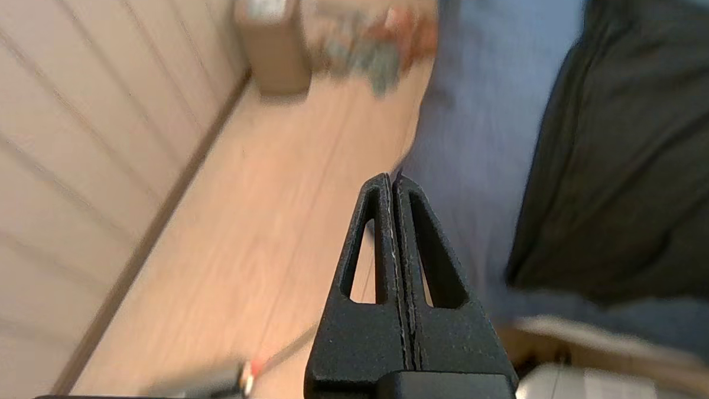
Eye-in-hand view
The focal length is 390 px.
**Which one's nearer, pixel 599,73 or pixel 9,95?**
Pixel 599,73.

**What is the distance between the camera and pixel 543,146? A rough figure will do.**
~37 cm.

**Depth estimate for pixel 519,127, please. A rough figure will do.**
~39 cm.

**Is pixel 599,201 out past 20 cm from the camera?**
Yep.

**How far does pixel 516,210 lie from the point of view of this shot? A rough figure will do.**
~37 cm.

**From pixel 253,85, how far is pixel 9,95? A rough figure will do.**
~71 cm.

